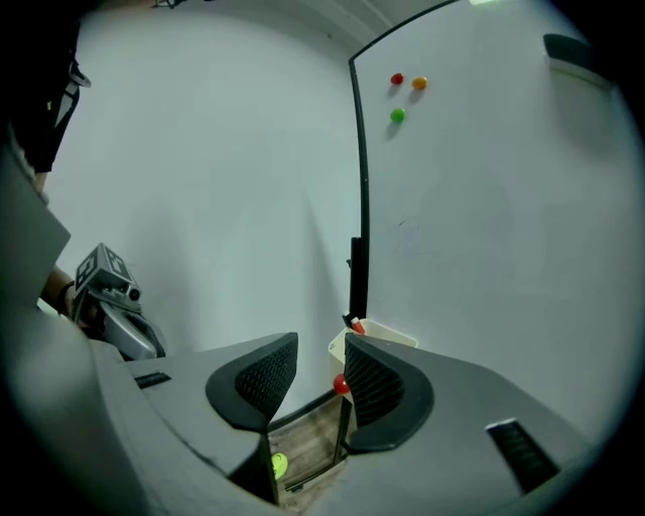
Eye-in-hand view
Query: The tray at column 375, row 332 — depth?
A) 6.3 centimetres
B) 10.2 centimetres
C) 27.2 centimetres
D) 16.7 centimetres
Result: C) 27.2 centimetres
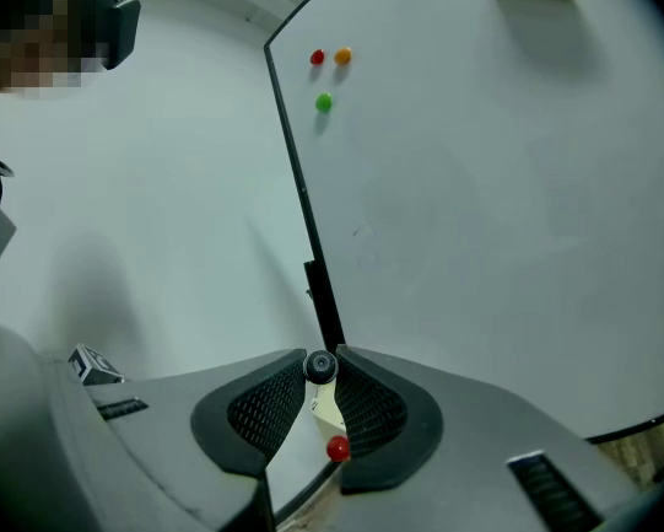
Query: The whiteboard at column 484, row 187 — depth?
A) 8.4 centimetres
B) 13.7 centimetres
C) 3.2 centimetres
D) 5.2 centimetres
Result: B) 13.7 centimetres
